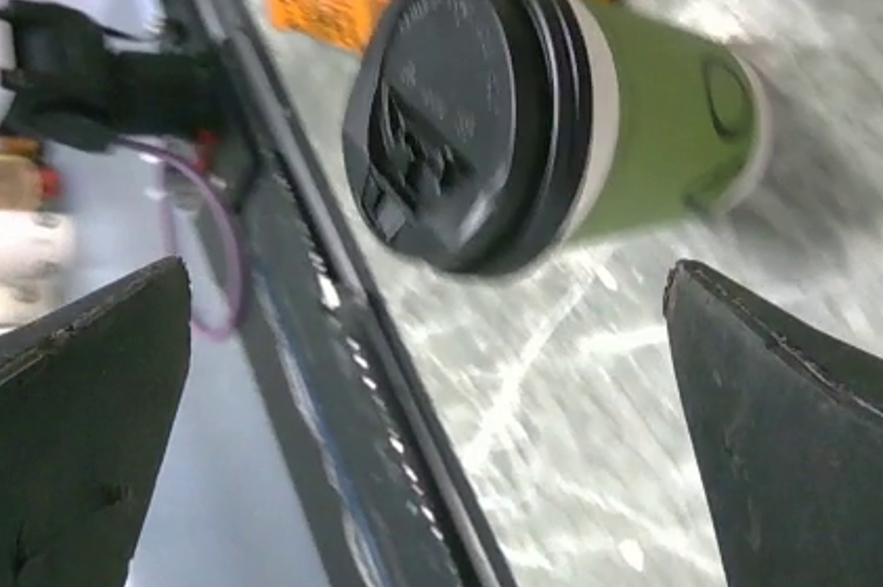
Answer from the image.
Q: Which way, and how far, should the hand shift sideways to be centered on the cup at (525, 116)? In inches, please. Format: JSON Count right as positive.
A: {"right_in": 0.8}
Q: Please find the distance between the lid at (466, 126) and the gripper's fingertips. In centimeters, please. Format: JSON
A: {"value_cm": 6.4}
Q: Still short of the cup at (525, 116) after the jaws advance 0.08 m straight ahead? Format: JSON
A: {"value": false}
